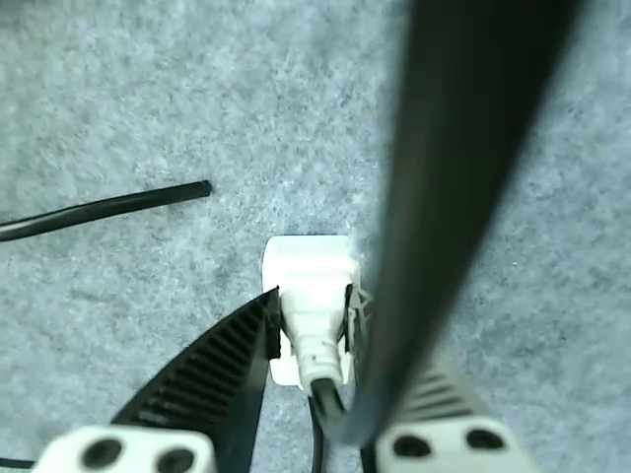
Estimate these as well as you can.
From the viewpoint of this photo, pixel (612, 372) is 14 cm away.
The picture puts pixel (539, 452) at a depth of 16 cm.
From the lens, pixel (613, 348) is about 13 cm away.
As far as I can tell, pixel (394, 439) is 8 cm from the camera.
